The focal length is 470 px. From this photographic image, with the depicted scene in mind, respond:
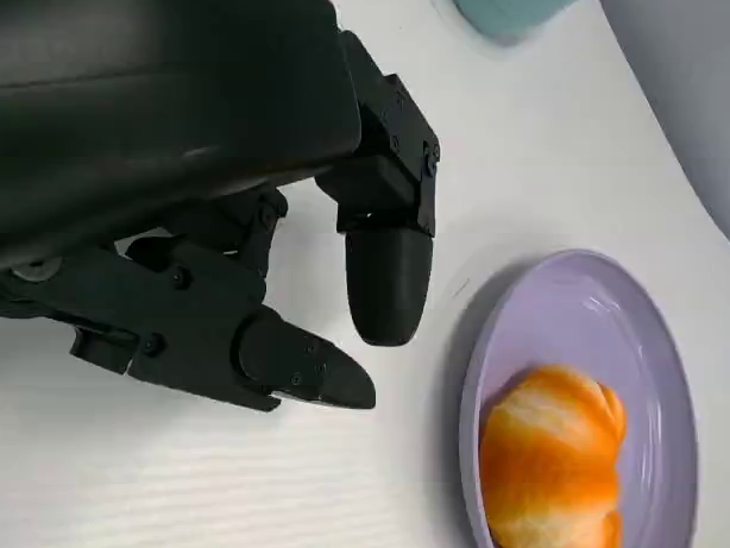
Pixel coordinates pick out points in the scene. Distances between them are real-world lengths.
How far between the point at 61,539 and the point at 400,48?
253mm

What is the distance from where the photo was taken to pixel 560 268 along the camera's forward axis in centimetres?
26.4

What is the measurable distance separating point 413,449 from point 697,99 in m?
0.41

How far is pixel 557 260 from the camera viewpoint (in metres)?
0.25

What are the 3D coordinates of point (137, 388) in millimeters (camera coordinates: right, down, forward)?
(-76, 38, 156)

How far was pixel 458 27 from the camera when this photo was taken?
0.28 metres

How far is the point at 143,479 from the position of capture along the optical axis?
0.500ft

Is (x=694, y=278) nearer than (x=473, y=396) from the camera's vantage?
No

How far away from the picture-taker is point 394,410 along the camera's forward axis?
208 mm

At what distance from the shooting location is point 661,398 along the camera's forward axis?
30.8 centimetres

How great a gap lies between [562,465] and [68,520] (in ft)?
0.60

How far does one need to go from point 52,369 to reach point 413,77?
211 mm

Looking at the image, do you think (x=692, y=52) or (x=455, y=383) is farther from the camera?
(x=692, y=52)

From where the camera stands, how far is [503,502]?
20.1 centimetres

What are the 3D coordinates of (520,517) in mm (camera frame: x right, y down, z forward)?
(65, 103, 196)

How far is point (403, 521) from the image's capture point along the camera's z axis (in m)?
0.20

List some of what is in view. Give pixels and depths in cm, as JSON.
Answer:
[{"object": "plate", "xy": [611, 320], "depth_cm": 30.2}]

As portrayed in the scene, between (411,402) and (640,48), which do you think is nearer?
(411,402)
